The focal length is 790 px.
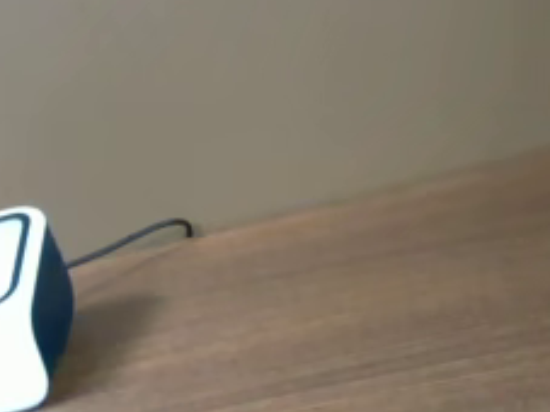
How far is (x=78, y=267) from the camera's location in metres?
0.654

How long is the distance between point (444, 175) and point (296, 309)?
19.3 cm

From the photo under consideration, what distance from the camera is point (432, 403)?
0.387 m

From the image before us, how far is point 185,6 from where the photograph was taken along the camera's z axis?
572 mm

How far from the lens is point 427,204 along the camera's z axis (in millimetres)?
588

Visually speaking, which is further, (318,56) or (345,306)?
(318,56)

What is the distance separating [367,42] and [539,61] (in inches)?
5.23

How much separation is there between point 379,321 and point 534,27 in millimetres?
263

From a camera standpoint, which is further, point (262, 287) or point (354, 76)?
point (354, 76)

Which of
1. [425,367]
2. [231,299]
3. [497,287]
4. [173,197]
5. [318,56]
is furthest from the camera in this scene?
[173,197]

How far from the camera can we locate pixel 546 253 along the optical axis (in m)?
0.483

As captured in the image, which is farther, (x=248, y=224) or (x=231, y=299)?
(x=248, y=224)

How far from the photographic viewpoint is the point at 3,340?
467mm

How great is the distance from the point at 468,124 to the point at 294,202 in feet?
0.498

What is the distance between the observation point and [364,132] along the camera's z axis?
61.0 cm

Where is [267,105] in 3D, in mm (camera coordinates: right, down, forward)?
(-4, -77, 603)

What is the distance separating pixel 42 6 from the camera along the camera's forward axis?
574mm

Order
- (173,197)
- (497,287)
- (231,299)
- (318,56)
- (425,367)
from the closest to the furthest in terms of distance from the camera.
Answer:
(425,367) < (497,287) < (231,299) < (318,56) < (173,197)

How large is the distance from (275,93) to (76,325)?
8.75 inches

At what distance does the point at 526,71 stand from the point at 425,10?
9.3cm

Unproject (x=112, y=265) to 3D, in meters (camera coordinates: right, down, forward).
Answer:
(-0.128, 0.047, 0.641)

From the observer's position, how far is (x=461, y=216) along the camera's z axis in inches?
21.95

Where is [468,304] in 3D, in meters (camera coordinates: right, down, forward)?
(0.115, 0.058, 0.457)
